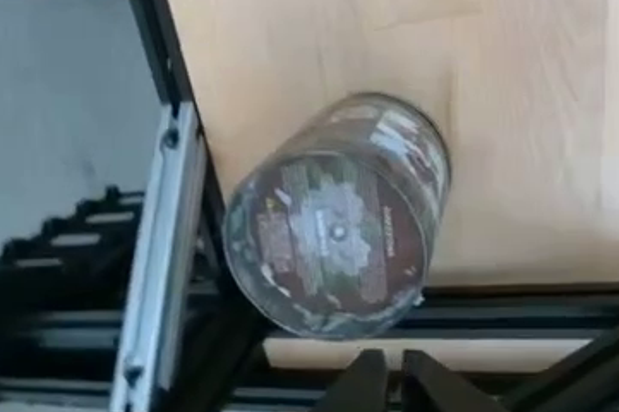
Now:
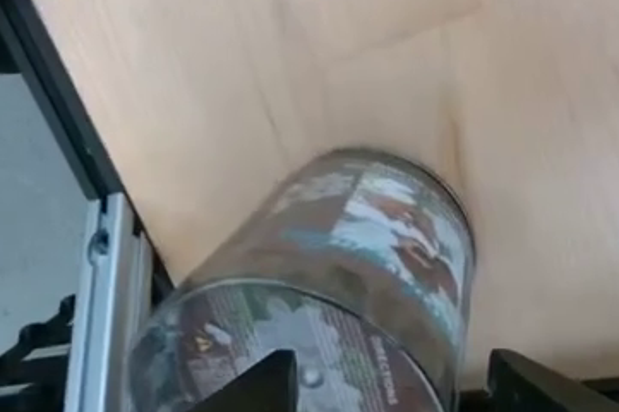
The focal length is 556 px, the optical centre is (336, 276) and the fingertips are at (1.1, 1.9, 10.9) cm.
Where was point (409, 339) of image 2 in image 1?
[413, 203]
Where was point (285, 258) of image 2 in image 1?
[345, 144]
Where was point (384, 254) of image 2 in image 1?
[400, 156]
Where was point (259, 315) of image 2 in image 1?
[314, 185]
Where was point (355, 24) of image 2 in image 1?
[392, 5]
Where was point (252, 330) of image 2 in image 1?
[307, 196]
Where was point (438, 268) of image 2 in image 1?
[429, 173]
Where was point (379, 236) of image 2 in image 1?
[398, 145]
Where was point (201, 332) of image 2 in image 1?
[271, 194]
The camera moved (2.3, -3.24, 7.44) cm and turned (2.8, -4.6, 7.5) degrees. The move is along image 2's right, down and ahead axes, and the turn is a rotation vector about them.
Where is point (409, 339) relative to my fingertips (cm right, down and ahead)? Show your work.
Same point in image 1: (413, 203)
Lens distortion: small
With the camera's turn undone = (413, 203) rotated by (-2.8, 4.6, -7.5) degrees = (450, 217)
Shift in y = 217 - 339 = -122 px
Pixels from centre = 217 - 276 = -59 px
Depth = (focal length * move down - pixels from centre * move ahead) / shift = (556 * (-3.24) - (-59) * 7.44) / (-122) = (-1801.44 - (-438.96)) / (-122) = -1362.48 / (-122) = 11.2 cm
Right of the camera = (x - centre x) * depth / focal length = (409 - 336) * 11.2 / 556 = 1.5 cm
Down from the camera = (y - centre y) * depth / focal length = (339 - 276) * 11.2 / 556 = 1.3 cm
Offset = (right, down, depth) - fingertips = (1.5, 1.3, 11.2) - (1.1, 1.9, 10.9) = (0.4, -0.6, 0.3) cm
Between the fingers? yes
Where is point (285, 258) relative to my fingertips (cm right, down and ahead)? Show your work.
Same point in image 1: (345, 144)
Lens distortion: small
With the camera's turn undone = (345, 144) rotated by (-2.8, 4.6, -7.5) degrees = (374, 169)
Shift in x = 374 - 285 = 89 px
Pixels from centre = 374 - 336 = 38 px
Depth = (focal length * move right - pixels from centre * move ahead) / shift = (556 * 2.3 - 38 * 7.44) / 89 = (1278.8 - 282.72) / 89 = 996.08 / 89 = 11.2 cm
Right of the camera = (x - centre x) * depth / focal length = (285 - 336) * 11.2 / 556 = -1.0 cm
Down from the camera = (y - centre y) * depth / focal length = (258 - 276) * 11.2 / 556 = -0.4 cm
Offset = (right, down, depth) - fingertips = (-1.0, -0.4, 11.2) - (1.1, 1.9, 10.9) = (-2.1, -2.3, 0.3) cm
Between the fingers? no
